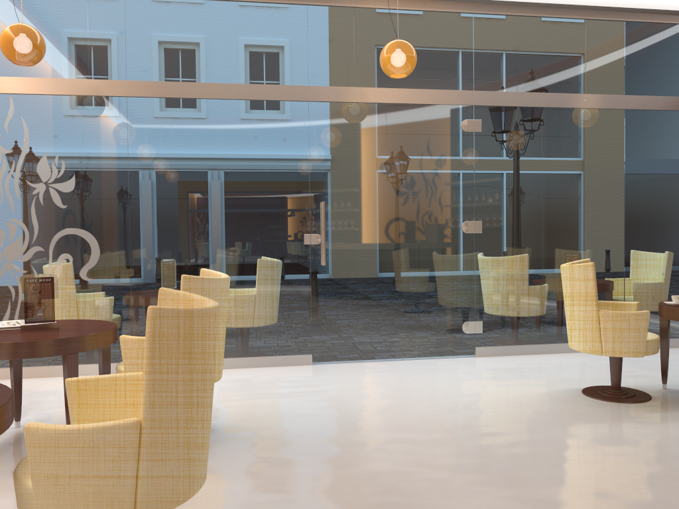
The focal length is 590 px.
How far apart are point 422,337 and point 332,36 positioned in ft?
9.92

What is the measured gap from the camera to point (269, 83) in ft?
18.0

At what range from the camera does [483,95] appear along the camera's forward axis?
5.81m

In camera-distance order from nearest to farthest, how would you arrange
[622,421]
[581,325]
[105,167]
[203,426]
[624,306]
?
1. [203,426]
2. [622,421]
3. [581,325]
4. [624,306]
5. [105,167]

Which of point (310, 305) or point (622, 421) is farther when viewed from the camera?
point (310, 305)

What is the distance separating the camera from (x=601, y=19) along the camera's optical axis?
5.99 m

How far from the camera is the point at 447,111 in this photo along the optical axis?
18.9 ft

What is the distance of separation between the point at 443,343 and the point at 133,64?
12.8 ft

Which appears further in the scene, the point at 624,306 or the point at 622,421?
the point at 624,306

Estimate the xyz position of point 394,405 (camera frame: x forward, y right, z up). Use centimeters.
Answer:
(422, 40, -109)

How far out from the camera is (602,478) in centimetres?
292

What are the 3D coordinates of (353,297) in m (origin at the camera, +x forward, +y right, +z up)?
(5.66, 0.14, -0.42)

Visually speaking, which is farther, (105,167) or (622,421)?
(105,167)

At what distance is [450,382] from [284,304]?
5.57ft

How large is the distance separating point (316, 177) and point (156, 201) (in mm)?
1488

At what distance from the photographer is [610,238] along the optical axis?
6075 millimetres

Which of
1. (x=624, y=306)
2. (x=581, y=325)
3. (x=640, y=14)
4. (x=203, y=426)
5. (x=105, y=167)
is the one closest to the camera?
(x=203, y=426)

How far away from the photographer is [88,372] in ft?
17.3

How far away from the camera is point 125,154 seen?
529cm

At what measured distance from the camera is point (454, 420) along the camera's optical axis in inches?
152

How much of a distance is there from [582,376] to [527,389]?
2.33ft

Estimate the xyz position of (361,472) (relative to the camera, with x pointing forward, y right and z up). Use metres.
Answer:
(3.03, 0.11, -1.12)

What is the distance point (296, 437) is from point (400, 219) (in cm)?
273
